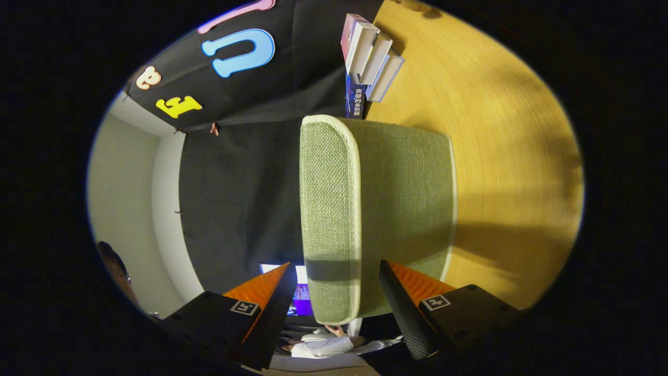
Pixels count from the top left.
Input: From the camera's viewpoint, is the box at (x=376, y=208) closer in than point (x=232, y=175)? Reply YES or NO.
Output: YES
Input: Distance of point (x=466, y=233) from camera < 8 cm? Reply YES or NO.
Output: NO
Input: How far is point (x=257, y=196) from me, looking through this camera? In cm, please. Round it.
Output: Estimated at 104 cm.
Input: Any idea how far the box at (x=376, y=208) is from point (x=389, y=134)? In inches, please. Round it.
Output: Around 3 in.
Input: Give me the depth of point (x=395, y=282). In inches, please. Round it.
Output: Maybe 4 in.
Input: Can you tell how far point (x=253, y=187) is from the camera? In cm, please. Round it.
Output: Its depth is about 104 cm.
